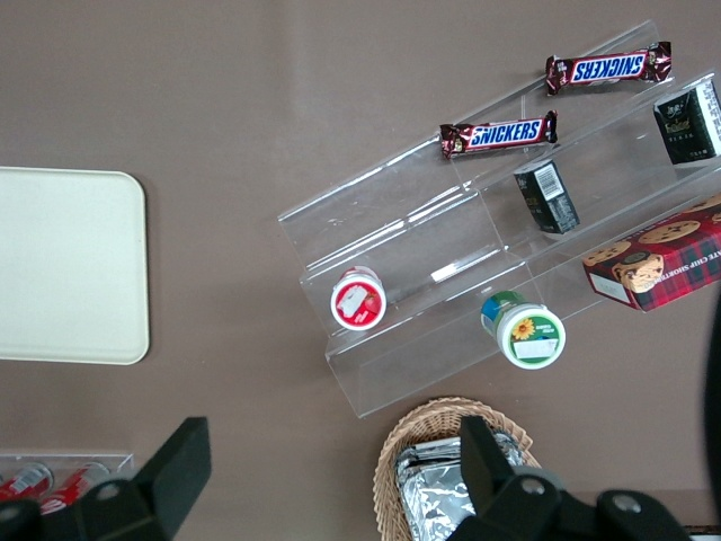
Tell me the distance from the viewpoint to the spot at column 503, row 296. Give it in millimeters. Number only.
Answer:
392
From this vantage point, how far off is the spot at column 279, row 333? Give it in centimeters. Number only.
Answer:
60.0
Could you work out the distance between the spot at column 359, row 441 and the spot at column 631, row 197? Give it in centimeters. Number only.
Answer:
47.4
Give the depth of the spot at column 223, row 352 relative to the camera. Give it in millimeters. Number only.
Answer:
605
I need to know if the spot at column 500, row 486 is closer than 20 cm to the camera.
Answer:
Yep
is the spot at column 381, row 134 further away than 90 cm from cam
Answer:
Nope
